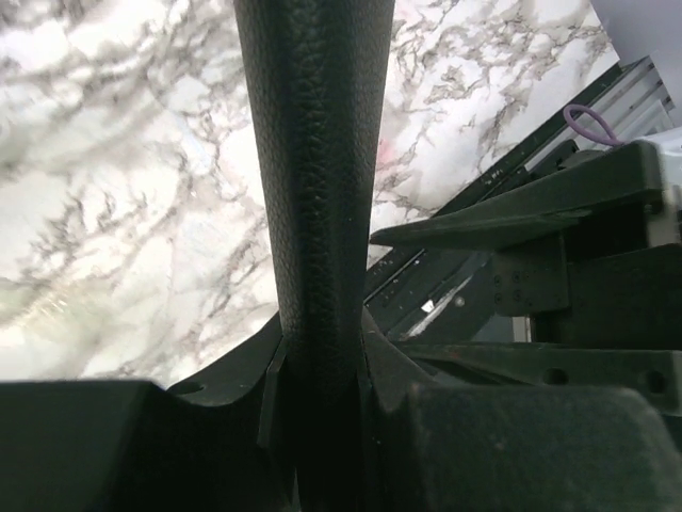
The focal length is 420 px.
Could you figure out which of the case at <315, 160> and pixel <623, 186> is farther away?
pixel <623, 186>
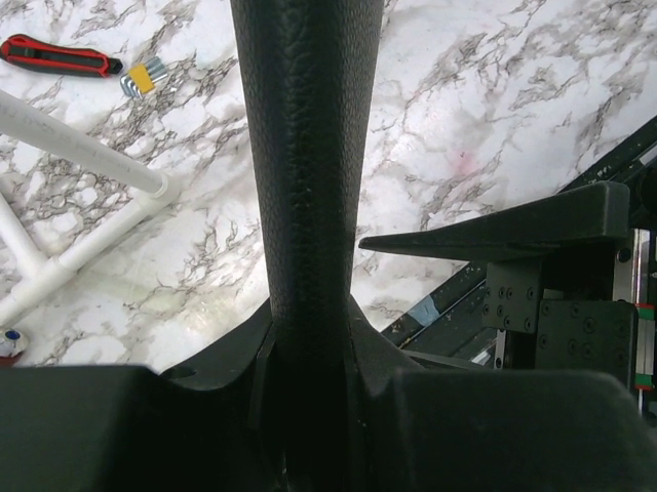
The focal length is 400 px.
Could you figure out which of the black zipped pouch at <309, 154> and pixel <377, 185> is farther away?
pixel <377, 185>
